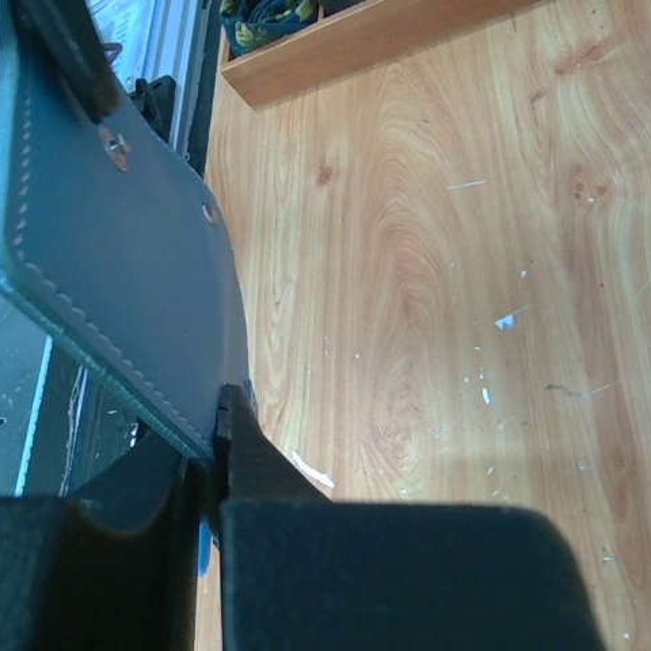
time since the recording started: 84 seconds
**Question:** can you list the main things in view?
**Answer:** dark gripper jaws, blue-grey stitched item, wood-grain surface, white scraps, wooden tray edge, patterned fabric

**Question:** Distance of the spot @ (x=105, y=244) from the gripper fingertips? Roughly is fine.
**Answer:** 7 centimeters

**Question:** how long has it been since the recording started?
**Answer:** it's been 84 seconds since the recording started.

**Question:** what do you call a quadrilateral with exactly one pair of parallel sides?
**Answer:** it's called a trapezoid, or a trapezium in british english.

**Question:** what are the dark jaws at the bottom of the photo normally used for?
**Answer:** gripping and holding things

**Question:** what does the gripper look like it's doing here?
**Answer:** it seems to be holding a blue-grey stitched piece above a wooden surface.

